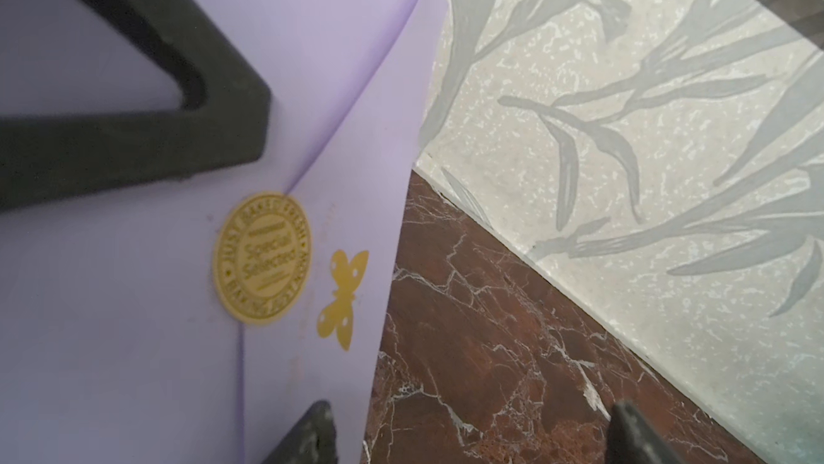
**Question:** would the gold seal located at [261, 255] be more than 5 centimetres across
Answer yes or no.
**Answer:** No

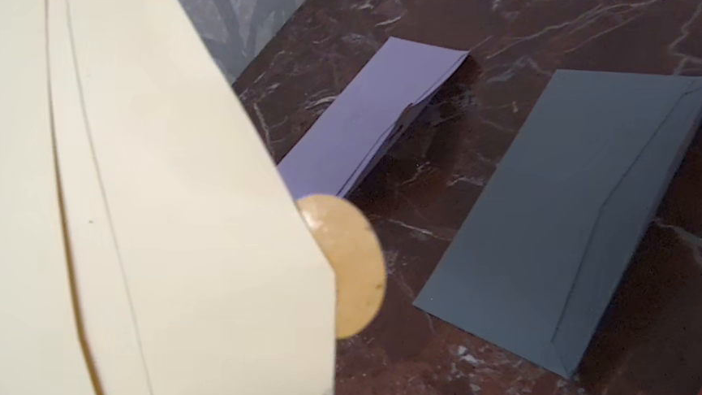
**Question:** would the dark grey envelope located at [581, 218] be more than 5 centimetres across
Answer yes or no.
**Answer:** Yes

